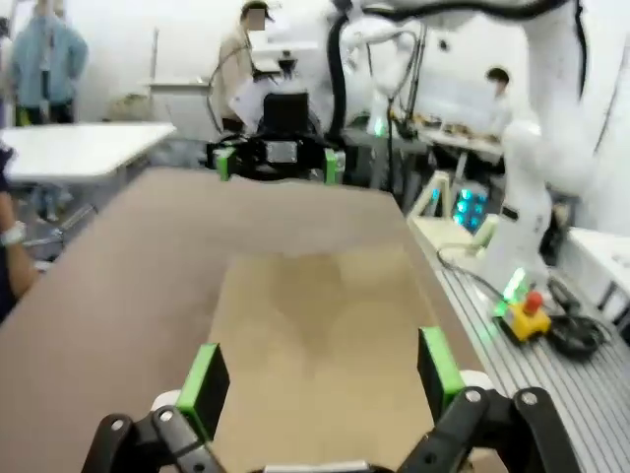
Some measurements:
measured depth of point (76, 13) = 2668 mm
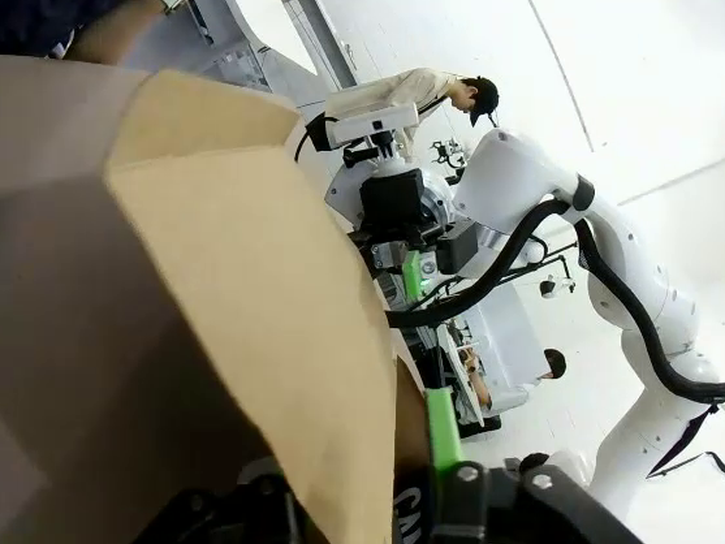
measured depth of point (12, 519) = 109 mm
